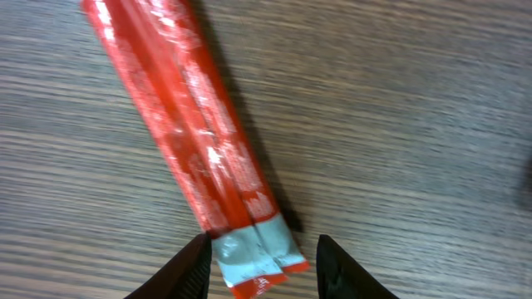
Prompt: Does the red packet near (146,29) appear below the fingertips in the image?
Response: No.

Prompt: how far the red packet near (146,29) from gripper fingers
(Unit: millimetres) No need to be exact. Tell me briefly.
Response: My estimate: 79 mm.

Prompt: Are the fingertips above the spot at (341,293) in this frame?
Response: Yes.

